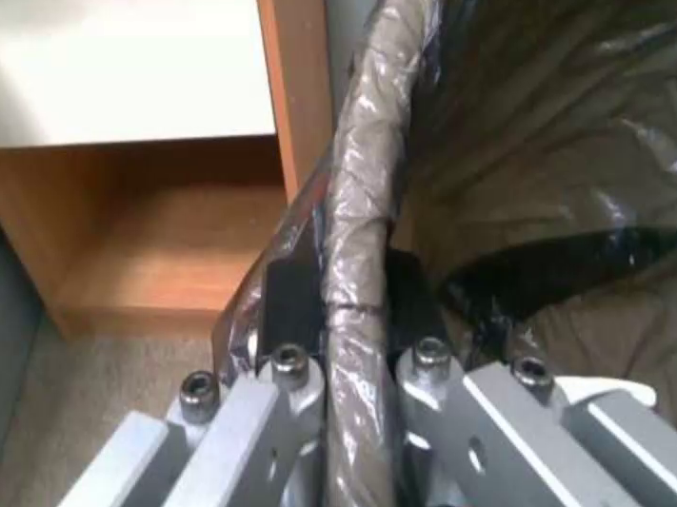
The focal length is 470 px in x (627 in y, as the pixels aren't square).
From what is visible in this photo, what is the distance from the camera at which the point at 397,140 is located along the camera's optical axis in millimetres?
117

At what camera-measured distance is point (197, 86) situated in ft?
1.35

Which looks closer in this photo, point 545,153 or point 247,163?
point 545,153

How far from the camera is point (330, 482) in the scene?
9.6 centimetres

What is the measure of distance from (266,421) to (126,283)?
0.63 metres

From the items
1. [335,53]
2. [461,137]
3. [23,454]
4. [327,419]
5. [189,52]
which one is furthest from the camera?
[335,53]

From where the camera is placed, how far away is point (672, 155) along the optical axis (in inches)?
8.75

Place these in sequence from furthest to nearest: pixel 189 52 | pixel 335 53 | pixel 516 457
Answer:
pixel 335 53, pixel 189 52, pixel 516 457

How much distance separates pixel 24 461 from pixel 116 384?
12.8cm

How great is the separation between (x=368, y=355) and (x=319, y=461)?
0.02m

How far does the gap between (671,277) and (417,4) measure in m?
0.19

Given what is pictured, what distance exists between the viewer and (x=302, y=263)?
129 mm

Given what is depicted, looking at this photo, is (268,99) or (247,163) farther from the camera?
(247,163)

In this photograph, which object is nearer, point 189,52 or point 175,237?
point 189,52

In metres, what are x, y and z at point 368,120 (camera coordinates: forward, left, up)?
(0.117, -0.007, 0.025)

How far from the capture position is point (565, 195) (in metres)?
0.23

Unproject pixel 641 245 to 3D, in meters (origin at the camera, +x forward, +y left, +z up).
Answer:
(0.238, -0.145, 0.003)

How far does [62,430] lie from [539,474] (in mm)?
661

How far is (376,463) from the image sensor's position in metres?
0.10

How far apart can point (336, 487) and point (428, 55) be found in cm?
8.3

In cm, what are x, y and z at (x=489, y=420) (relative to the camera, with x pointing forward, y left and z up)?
(8.5, -2.6, -2.2)

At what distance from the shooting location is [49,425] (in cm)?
58.7

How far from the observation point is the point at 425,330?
0.11 m
